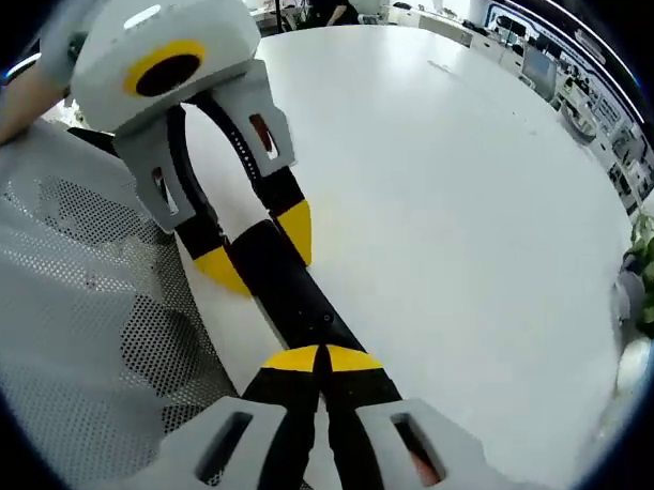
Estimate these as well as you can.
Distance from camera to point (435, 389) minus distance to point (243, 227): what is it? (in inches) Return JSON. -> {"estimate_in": -2.2}
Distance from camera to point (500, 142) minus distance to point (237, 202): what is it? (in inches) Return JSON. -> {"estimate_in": 1.7}
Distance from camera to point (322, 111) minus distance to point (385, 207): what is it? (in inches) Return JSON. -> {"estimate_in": 2.4}
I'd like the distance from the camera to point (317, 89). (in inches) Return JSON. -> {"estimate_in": 10.7}
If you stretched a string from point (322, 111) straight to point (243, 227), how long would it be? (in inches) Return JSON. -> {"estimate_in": 6.9}
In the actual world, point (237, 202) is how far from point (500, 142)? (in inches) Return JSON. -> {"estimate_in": 13.9}
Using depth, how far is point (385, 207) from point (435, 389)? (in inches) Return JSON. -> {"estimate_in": 5.9}
